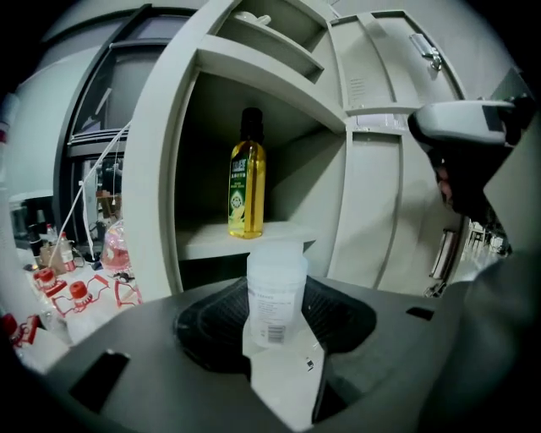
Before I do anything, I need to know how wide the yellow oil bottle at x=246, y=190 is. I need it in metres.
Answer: approx. 0.056 metres
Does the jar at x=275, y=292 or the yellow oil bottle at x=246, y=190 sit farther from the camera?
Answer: the yellow oil bottle
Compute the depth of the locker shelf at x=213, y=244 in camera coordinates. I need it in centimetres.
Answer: approx. 15.7 centimetres
